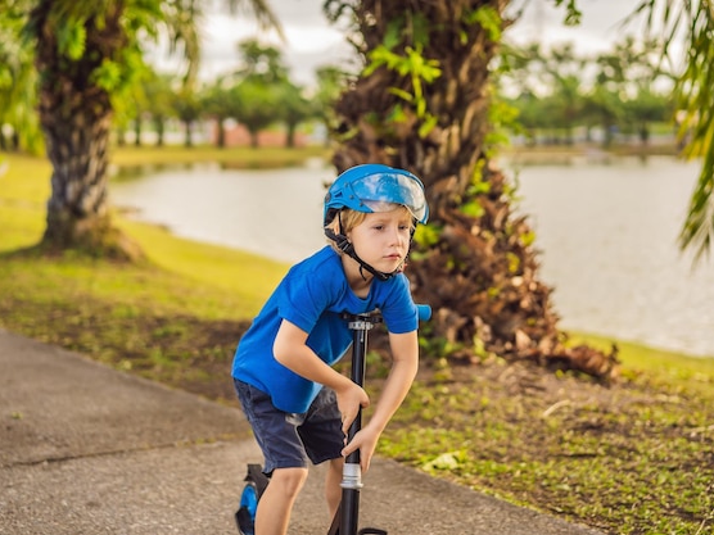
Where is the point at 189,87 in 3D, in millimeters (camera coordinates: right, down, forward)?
(-1984, -2129, 11821)

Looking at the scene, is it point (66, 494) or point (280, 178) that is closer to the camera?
point (66, 494)

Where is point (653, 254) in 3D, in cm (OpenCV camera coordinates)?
(481, -21, 1624)

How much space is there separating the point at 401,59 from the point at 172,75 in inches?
275

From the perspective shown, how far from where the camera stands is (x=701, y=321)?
436 inches

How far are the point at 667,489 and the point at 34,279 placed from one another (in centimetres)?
706

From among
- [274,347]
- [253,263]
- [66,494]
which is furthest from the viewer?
[253,263]

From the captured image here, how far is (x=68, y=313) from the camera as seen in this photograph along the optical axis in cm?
797

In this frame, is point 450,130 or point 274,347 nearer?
point 274,347

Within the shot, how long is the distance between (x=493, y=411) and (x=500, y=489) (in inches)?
46.0

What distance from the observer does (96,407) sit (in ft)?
17.1

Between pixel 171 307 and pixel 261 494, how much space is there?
17.9 ft

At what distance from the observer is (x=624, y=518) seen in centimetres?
379

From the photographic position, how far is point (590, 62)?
68.0 metres

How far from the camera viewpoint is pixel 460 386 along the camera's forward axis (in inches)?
225

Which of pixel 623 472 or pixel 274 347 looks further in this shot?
pixel 623 472

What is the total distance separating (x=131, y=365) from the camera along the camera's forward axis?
6401 millimetres

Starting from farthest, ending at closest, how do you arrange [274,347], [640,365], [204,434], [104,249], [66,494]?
1. [104,249]
2. [640,365]
3. [204,434]
4. [66,494]
5. [274,347]

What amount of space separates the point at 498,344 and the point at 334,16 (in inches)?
97.2

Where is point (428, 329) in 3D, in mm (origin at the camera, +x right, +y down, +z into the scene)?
(453, 392, 6349)

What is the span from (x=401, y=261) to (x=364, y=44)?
4070mm

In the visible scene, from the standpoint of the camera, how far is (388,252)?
9.16 ft

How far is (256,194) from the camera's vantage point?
33.1 metres
